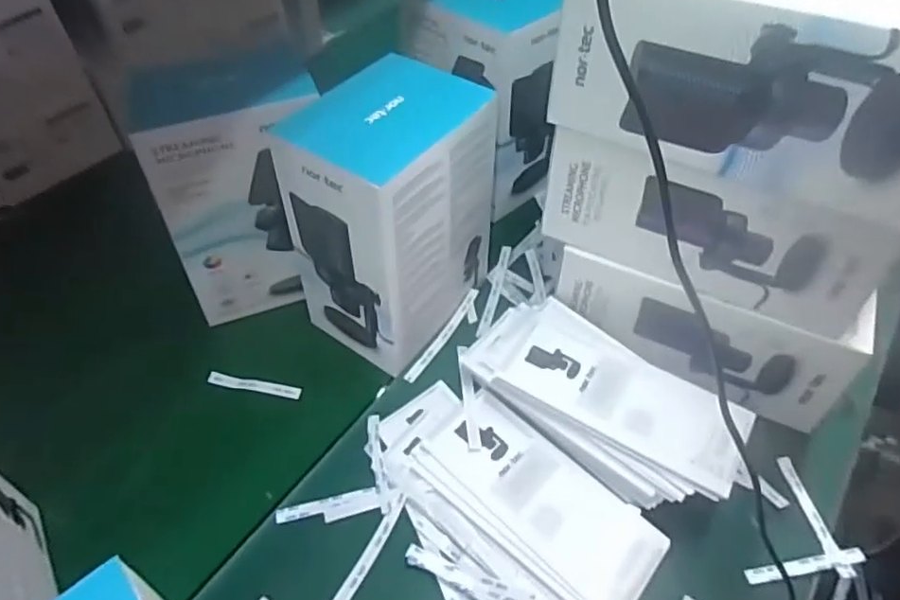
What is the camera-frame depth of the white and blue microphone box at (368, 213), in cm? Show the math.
Edges: (390, 53), (390, 375)
True size across the view ~ 29.0 cm
Size in the image = 375 - 53 = 322 px
Focal length ~ 630 px
Depth = focal length * true size / size in the image = 630 * 29.0 / 322 = 56.7 cm
